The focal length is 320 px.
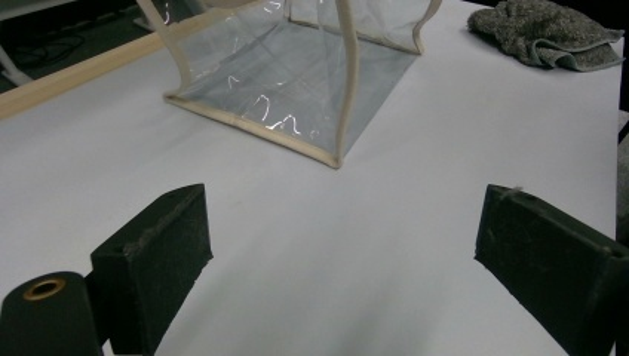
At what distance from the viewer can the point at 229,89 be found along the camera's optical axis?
0.354 meters

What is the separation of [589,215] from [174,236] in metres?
0.313

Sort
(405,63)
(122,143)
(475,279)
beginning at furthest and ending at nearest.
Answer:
(405,63)
(122,143)
(475,279)

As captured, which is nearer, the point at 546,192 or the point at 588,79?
the point at 546,192

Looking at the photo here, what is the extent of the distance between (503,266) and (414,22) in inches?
16.52

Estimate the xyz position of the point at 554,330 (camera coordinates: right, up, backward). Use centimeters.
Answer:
(5.4, -3.4, -7.2)

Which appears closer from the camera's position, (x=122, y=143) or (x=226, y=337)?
(x=226, y=337)

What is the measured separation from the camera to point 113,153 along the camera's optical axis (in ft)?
0.932

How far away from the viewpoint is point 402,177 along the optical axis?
0.277 meters

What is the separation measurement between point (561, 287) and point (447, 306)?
0.150m

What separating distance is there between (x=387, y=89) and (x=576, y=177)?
19.8cm

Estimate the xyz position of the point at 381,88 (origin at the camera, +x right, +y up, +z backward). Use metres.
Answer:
(0.077, 0.102, -0.367)

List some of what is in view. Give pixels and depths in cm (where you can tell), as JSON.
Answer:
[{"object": "clear bag", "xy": [297, 82]}, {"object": "crumpled cloth", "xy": [543, 33], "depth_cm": 41.6}]

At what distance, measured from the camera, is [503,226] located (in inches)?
3.32

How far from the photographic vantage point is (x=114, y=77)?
0.363 metres

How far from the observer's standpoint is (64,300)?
0.179ft

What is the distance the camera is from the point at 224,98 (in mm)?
343

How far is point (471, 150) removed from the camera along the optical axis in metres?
0.303
